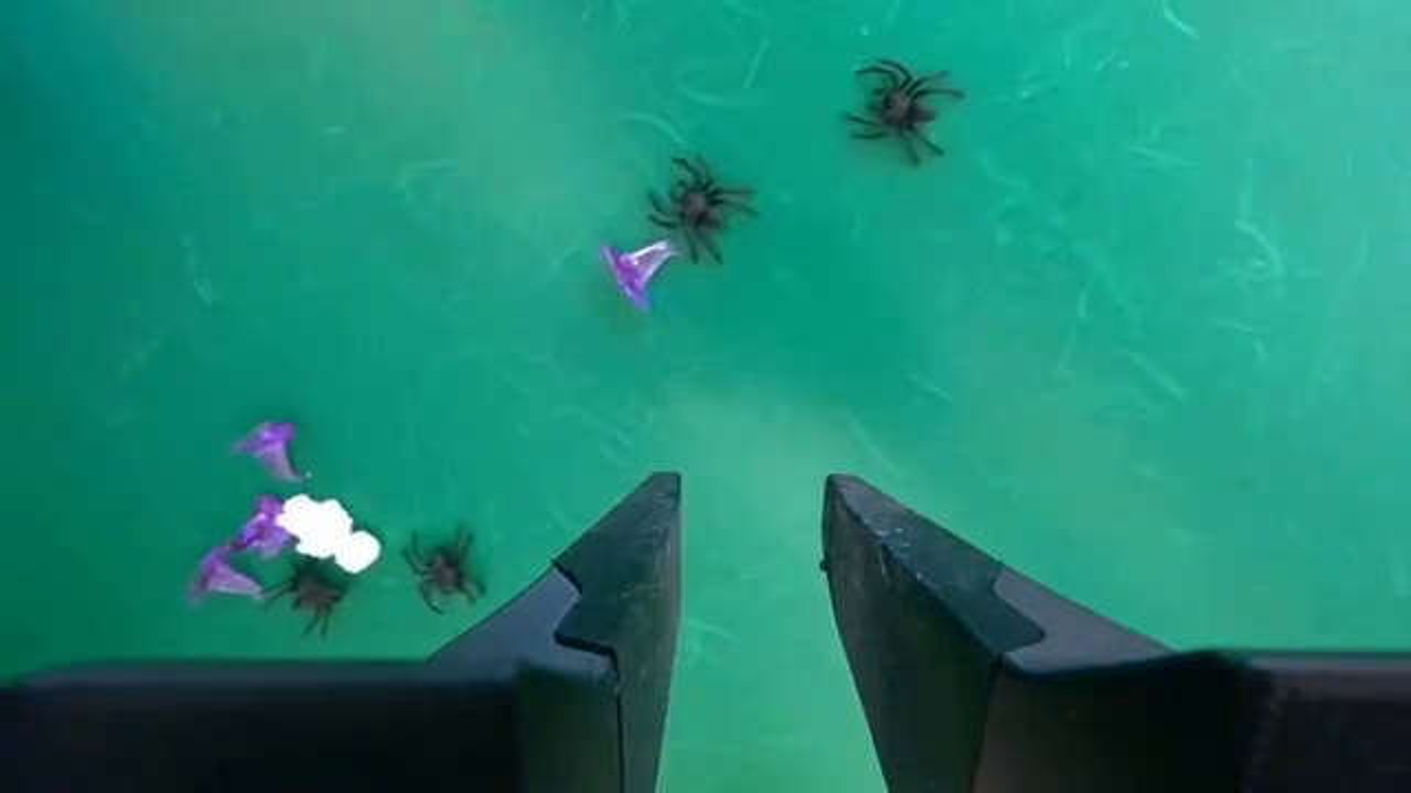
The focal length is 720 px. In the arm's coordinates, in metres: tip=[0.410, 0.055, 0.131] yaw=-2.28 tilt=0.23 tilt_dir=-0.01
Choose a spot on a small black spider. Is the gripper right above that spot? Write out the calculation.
Small black spider: pixel (898, 111)
Spot straight below the gripper: (794, 381)
Error right in the image ≈ 0.029 m
Error up in the image ≈ 0.084 m
Image right, in the arm's axes = (cos(yaw), sin(yaw)) = (cos(-2.28), sin(-2.28)) = (-0.651, -0.759)
Image up, in the arm's axes = (-sin(yaw), cos(yaw)) = (0.759, -0.651)
Move = error right × image right + error up × image up = 0.029 × (-0.651, -0.759) + 0.084 × (0.759, -0.651) = (0.045, -0.077) m
Target = tip + move = (0.410, 0.055) + (0.045, -0.077) = (0.455, -0.022) m
Distance to move = √(0.045² + (-0.077)²) = 0.089 m
Lined up (within 0.02 m)? 0.089 ≥ 0.02, so no
